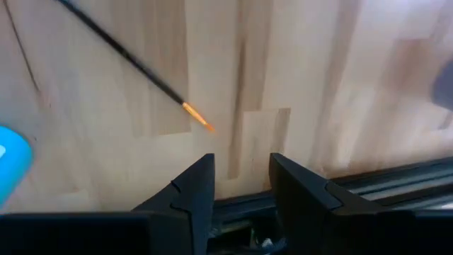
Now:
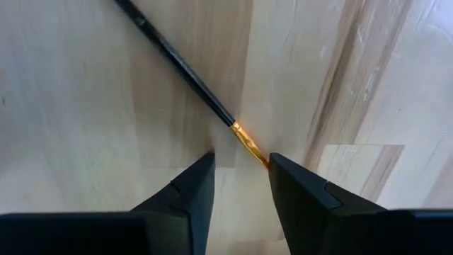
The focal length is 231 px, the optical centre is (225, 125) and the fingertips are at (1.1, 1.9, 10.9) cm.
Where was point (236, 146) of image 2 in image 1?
[190, 118]
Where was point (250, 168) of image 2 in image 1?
[200, 131]
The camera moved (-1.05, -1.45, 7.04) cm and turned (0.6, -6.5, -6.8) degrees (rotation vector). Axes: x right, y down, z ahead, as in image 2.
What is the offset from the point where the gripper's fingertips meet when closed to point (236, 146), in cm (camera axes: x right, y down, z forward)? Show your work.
Match in image 1: (190, 118)
Lens distortion: small
Corrected for the turn = (190, 118) rotated by (-0.6, 6.5, 6.8) degrees = (217, 118)
Parallax in y = 118 - 146 = -28 px
Pixels from centre = 118 - 125 = -7 px
Depth = (focal length × move down - pixels from centre × move ahead) / parallax = (231 × (-1.45) - (-7) × 7.04) / (-28) = (-334.95 - (-49.28)) / (-28) = -285.67 / (-28) = 10.2 cm
Right of the camera = (x - centre x) × depth / focal length = (236 - 225) × 10.2 / 231 = 0.5 cm
Down from the camera = (y - centre y) × depth / focal length = (146 - 125) × 10.2 / 231 = 0.9 cm
Offset = (right, down, depth) - fingertips = (0.5, 0.9, 10.2) - (1.1, 1.9, 10.9) = (-0.6, -1.0, -0.7) cm
Between the fingers? maybe
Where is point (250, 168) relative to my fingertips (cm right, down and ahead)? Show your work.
Match in image 1: (200, 131)
Lens distortion: small
Corrected for the turn = (200, 131) rotated by (-0.6, 6.5, 6.8) degrees = (226, 132)
Parallax in y = 132 - 168 = -36 px
Pixels from centre = 132 - 125 = 7 px
Depth = (focal length × move down - pixels from centre × move ahead) / parallax = (231 × (-1.45) - 7 × 7.04) / (-36) = (-334.95 - 49.28) / (-36) = -384.23 / (-36) = 10.7 cm
Right of the camera = (x - centre x) × depth / focal length = (250 - 225) × 10.7 / 231 = 1.2 cm
Down from the camera = (y - centre y) × depth / focal length = (168 - 125) × 10.7 / 231 = 2.0 cm
Offset = (right, down, depth) - fingertips = (1.2, 2.0, 10.7) - (1.1, 1.9, 10.9) = (0.1, 0.1, -0.2) cm
Between the fingers? yes
